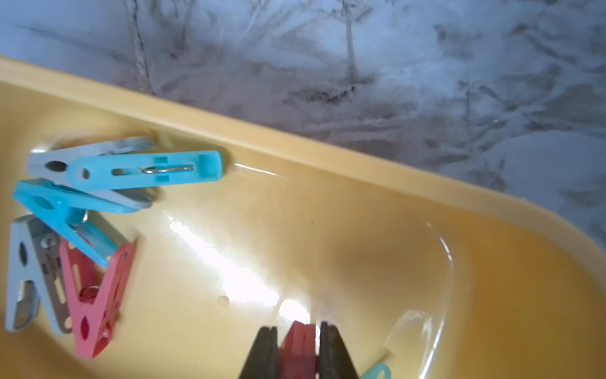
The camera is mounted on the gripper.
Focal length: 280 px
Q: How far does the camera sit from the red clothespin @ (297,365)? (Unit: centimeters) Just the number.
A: 8.0
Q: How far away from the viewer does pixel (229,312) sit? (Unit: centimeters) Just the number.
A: 14.2
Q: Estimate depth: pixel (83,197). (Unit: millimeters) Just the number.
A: 123
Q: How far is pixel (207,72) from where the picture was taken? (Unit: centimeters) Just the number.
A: 12.8
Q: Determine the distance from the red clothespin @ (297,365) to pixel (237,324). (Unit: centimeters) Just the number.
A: 7.3
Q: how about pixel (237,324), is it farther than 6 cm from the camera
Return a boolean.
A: true
